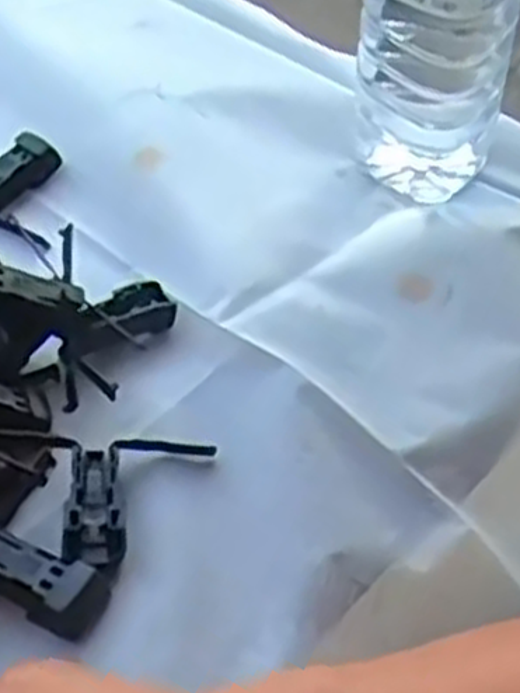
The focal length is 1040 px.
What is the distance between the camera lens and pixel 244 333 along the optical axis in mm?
407

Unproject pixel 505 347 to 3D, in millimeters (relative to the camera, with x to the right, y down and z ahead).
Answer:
(99, 0, 416)

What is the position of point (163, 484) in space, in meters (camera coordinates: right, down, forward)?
(-0.034, 0.049, 0.376)

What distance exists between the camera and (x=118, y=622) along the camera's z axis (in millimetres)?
347

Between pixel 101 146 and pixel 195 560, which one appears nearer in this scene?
pixel 195 560

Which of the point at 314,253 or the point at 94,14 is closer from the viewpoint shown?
the point at 314,253

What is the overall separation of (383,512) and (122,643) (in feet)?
0.319

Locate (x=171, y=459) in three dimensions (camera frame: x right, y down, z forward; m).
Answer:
(-0.032, 0.041, 0.382)

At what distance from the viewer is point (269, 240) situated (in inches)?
18.12

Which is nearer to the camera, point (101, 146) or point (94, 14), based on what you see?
point (101, 146)

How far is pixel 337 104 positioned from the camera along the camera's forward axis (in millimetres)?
509

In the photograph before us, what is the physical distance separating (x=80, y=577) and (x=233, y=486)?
0.202 feet

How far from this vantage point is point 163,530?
0.365 meters

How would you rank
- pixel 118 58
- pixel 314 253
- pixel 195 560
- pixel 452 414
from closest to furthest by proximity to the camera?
pixel 195 560
pixel 452 414
pixel 314 253
pixel 118 58

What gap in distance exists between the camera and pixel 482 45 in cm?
44.5

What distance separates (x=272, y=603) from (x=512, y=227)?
0.676 ft

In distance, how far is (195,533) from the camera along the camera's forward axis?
363 mm

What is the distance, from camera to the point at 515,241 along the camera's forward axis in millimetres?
451

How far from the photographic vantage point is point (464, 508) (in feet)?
1.239

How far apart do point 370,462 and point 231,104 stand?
0.672ft

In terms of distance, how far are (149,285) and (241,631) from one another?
0.151 metres

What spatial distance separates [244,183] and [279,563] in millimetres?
192

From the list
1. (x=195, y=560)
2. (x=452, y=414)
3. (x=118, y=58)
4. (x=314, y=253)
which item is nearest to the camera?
(x=195, y=560)
